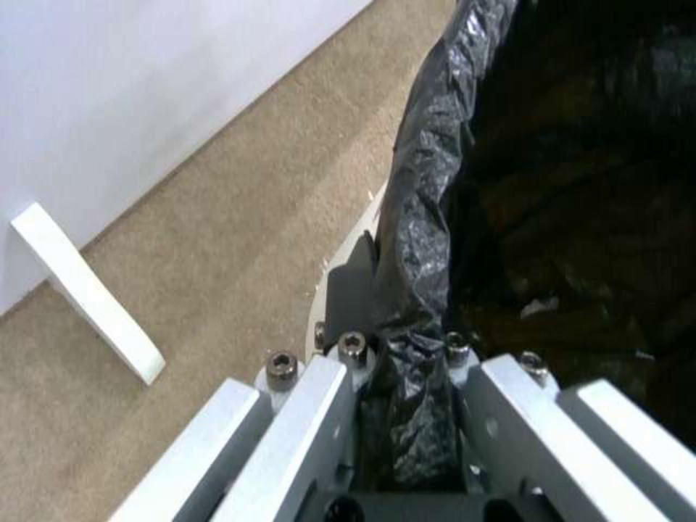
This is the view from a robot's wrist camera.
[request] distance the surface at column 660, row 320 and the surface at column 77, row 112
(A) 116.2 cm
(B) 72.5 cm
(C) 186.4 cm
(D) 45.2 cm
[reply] D
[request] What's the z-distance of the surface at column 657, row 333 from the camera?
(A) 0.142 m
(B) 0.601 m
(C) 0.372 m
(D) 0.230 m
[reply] D
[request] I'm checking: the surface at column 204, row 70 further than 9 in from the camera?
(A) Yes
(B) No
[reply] A
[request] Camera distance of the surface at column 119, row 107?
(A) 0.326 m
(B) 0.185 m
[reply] A
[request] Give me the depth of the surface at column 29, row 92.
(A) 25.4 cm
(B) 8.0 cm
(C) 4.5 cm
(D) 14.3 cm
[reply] A
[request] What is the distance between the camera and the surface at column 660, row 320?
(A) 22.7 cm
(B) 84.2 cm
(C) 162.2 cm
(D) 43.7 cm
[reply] A
